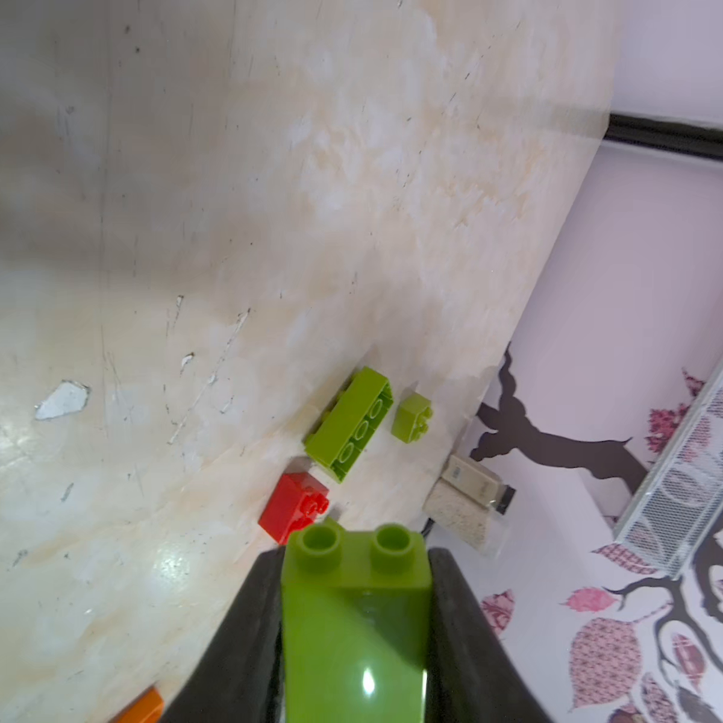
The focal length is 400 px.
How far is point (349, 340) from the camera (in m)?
0.240
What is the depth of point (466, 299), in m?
0.390
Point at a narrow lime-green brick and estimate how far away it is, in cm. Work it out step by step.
Position in the image: (334, 445)
Opposite edges: (321, 465), (381, 375)
Apparent span = √((381 − 321)² + (465 − 375)²) = 108 px
Actual span ≈ 6.4 cm
Distance = focal length × actual span ÷ apparent span = 400 × 6.4 ÷ 108 = 23.7 cm
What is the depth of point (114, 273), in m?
0.116
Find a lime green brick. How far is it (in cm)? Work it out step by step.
Position in the image: (410, 425)
Opposite edges: (404, 441), (422, 395)
Apparent span = √((422 − 404)² + (441 − 395)²) = 49 px
Actual span ≈ 4.2 cm
Distance = focal length × actual span ÷ apparent span = 400 × 4.2 ÷ 49 = 34.3 cm
